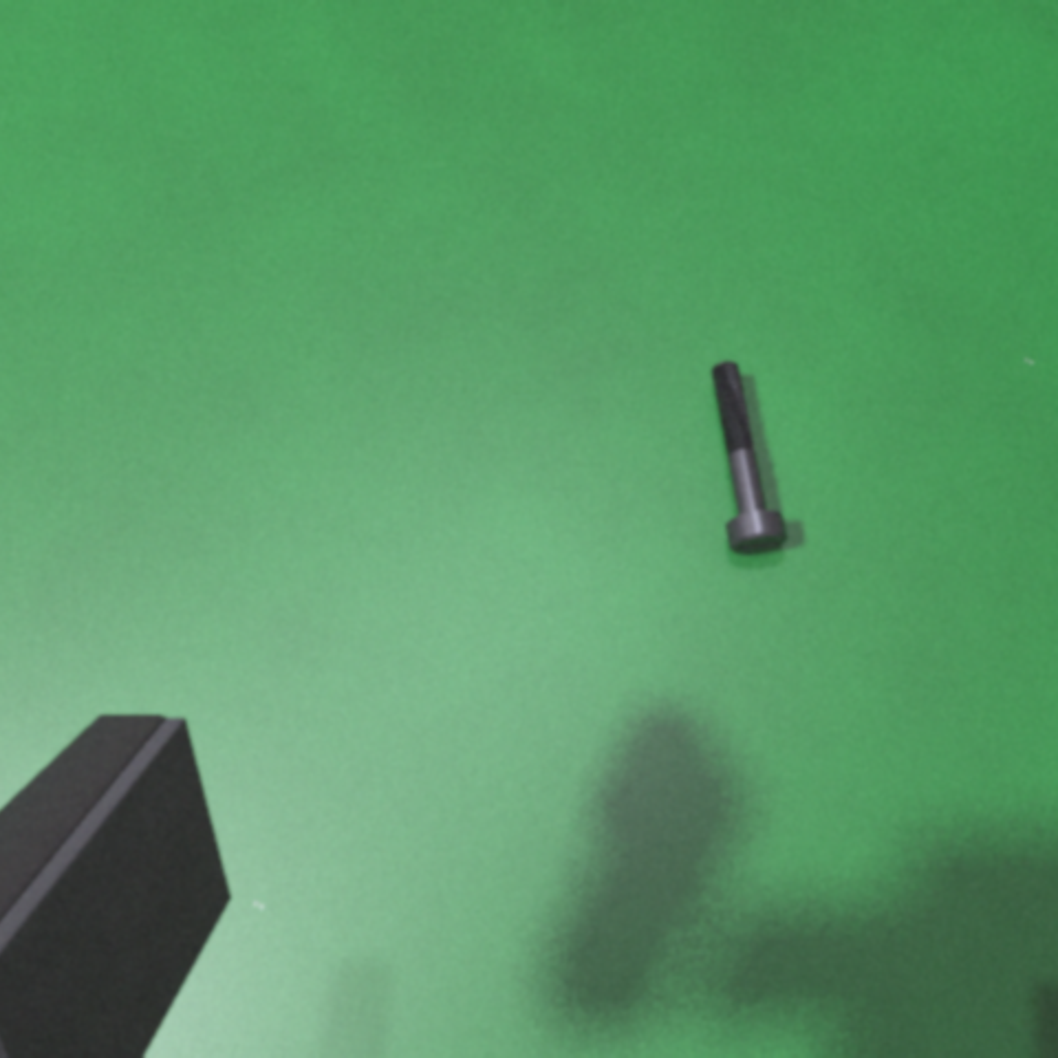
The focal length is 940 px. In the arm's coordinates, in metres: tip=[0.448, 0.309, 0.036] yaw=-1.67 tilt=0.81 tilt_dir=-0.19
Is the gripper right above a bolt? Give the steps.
Bolt: at (743, 472)
Where the gripper would land, going straight down: (662, 853)
Error right in the image ≈ 0.014 m
Error up in the image ≈ 0.070 m
Image right, in the arm's axes = (cos(yaw), sin(yaw)) = (cos(-1.67), sin(-1.67)) = (-0.099, -0.995)
Image up, in the arm's axes = (-sin(yaw), cos(yaw)) = (0.995, -0.099)
Move = error right × image right + error up × image up = 0.014 × (-0.099, -0.995) + 0.070 × (0.995, -0.099) = (0.068, -0.021) m
New position = tip + move = (0.448, 0.309) + (0.068, -0.021) = (0.516, 0.288) m
Distance to move = √(0.068² + (-0.021)²) = 0.071 m
Lined up (within 0.02 m)? 0.071 ≥ 0.02, so no
